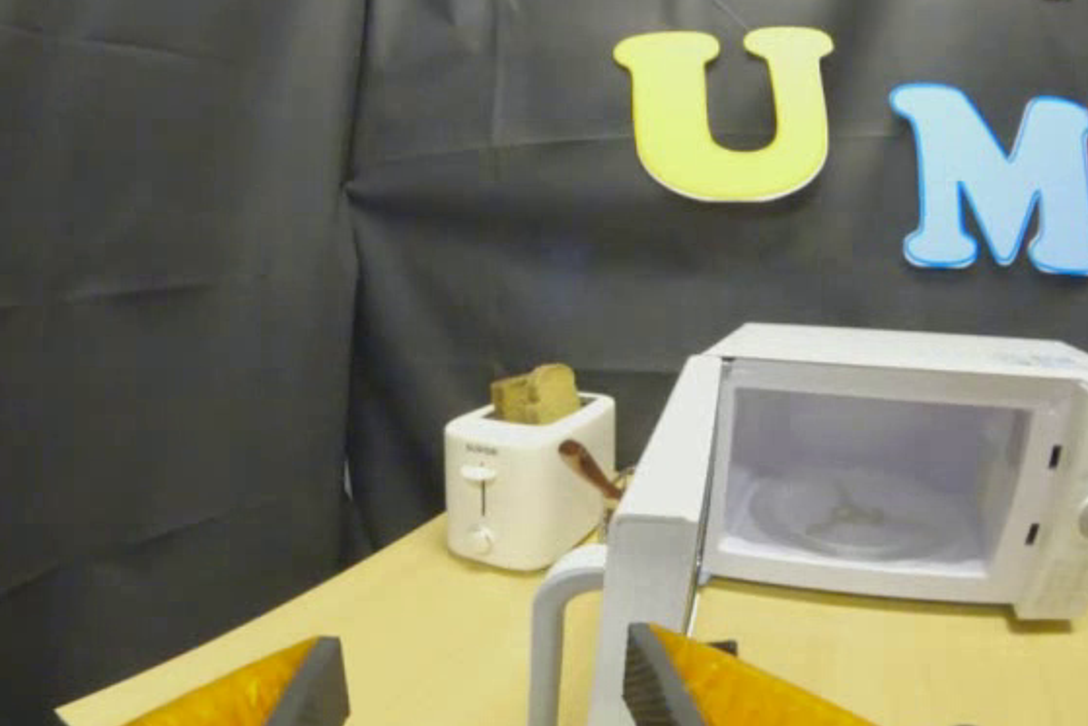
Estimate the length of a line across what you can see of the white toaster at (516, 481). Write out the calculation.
Physical span ~ 15.3 cm
Opposite edges: (446, 481), (586, 481)
Span in the image = 586 - 446 = 140 px
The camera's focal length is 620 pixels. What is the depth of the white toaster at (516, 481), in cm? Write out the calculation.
Distance = focal length * physical span / span in the image = 620 * 15.3 / 140 = 67.8 cm
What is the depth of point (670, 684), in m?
0.108
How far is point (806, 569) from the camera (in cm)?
50.6
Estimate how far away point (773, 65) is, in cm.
80.3
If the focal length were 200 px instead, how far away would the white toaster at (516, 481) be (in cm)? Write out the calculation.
Distance = focal length * physical span / span in the image = 200 * 15.3 / 140 = 21.9 cm
